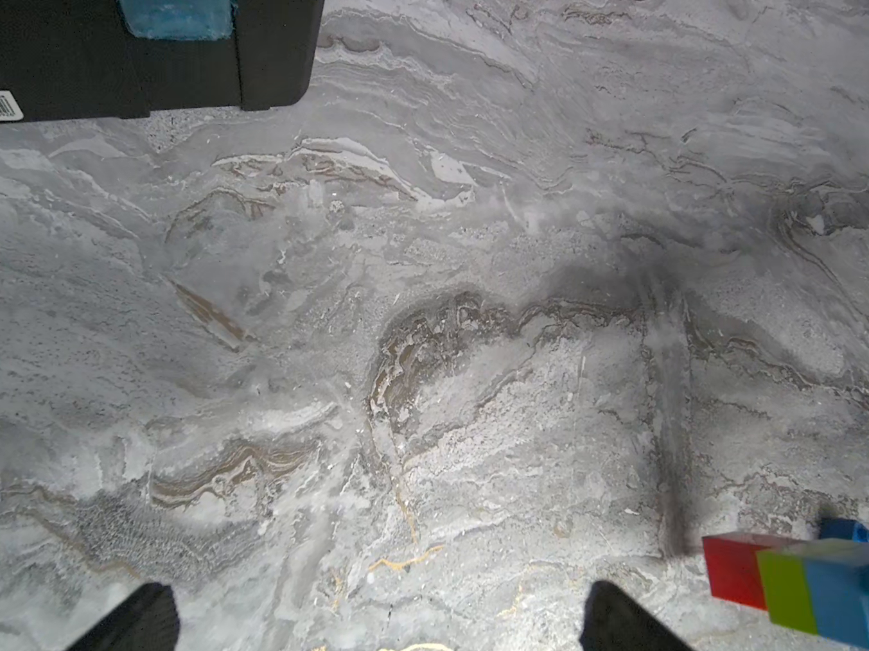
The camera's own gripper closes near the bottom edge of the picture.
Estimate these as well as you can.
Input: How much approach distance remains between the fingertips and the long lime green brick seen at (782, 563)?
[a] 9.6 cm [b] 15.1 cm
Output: a
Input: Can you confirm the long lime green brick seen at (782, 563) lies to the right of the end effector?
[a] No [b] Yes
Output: b
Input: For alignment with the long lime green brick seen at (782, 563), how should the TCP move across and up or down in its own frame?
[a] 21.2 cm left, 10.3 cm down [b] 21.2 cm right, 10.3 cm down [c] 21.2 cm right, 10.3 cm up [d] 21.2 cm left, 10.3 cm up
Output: b
